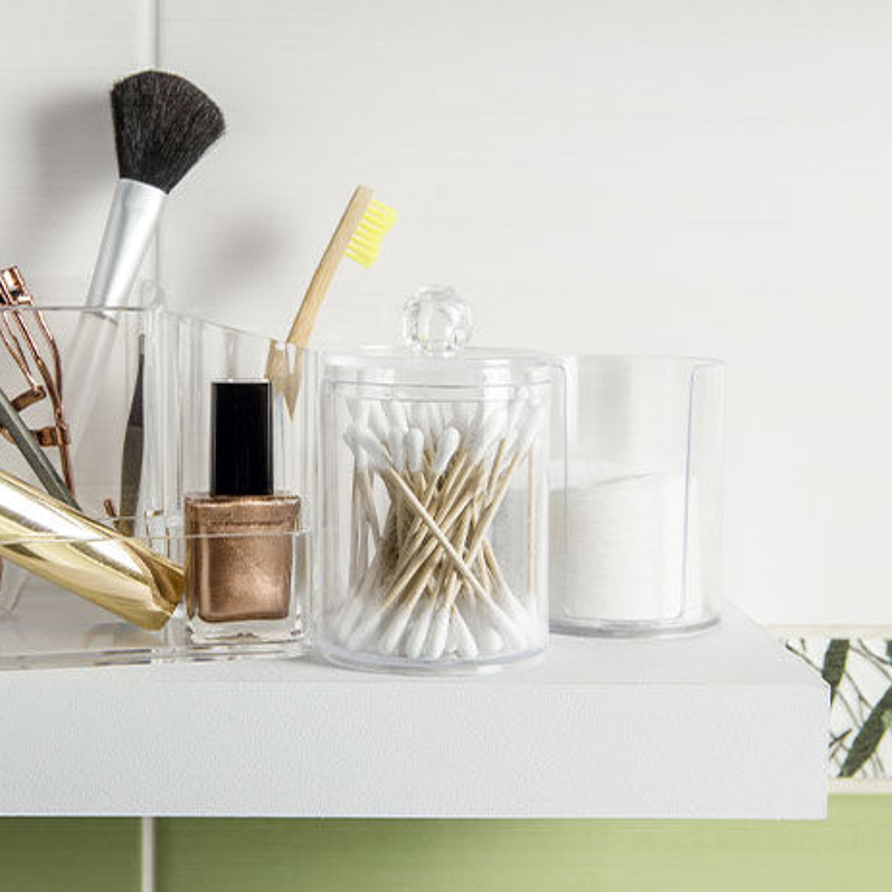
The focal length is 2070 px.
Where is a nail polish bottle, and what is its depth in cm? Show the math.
Location: (241, 524)
Opposite edges: (239, 638), (241, 380)
Apparent size = √((241 - 239)² + (638 - 380)²) = 258 px
Actual size ≈ 7.4 cm
Depth = focal length · actual size / apparent size = 2070 · 7.4 / 258 = 59.4 cm
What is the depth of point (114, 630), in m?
0.599
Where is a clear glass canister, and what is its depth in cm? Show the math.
Location: (434, 501)
Opposite edges: (422, 671), (442, 289)
Apparent size = √((442 - 422)² + (671 - 289)²) = 383 px
Actual size ≈ 10.8 cm
Depth = focal length · actual size / apparent size = 2070 · 10.8 / 383 = 58.4 cm
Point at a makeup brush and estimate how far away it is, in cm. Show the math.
Location: (137, 203)
Opposite edges: (68, 426), (176, 76)
Apparent size = √((176 - 68)² + (426 - 76)²) = 366 px
Actual size ≈ 11.4 cm
Depth = focal length · actual size / apparent size = 2070 · 11.4 / 366 = 64.5 cm
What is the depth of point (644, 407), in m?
0.639
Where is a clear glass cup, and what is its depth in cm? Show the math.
Location: (640, 496)
Opposite edges: (630, 634), (648, 357)
Apparent size = √((648 - 630)² + (634 - 357)²) = 278 px
Actual size ≈ 8.4 cm
Depth = focal length · actual size / apparent size = 2070 · 8.4 / 278 = 62.5 cm
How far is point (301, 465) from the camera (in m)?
0.641
